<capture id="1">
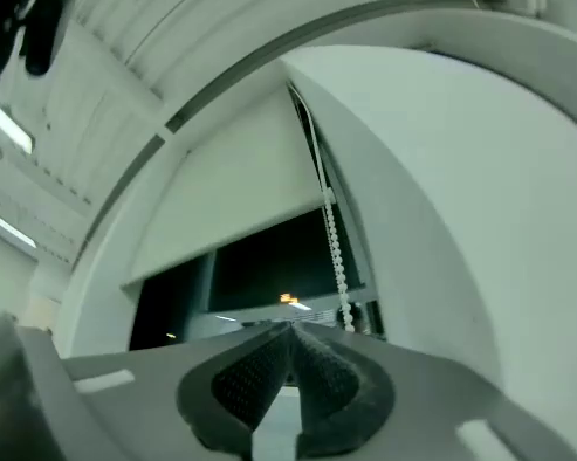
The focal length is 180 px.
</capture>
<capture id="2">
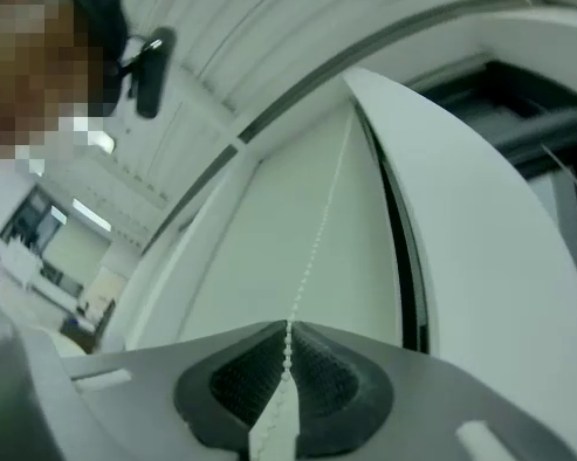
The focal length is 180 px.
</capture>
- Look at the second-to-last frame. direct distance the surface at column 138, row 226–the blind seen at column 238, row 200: 544 mm.
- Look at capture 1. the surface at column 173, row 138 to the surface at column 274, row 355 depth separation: 845 mm.
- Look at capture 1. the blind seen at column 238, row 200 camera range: 366 mm.
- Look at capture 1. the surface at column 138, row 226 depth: 589 mm.
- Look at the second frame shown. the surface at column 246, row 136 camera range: 1224 mm.
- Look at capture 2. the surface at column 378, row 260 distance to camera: 267 mm.
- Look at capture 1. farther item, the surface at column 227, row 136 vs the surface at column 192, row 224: The surface at column 227, row 136.
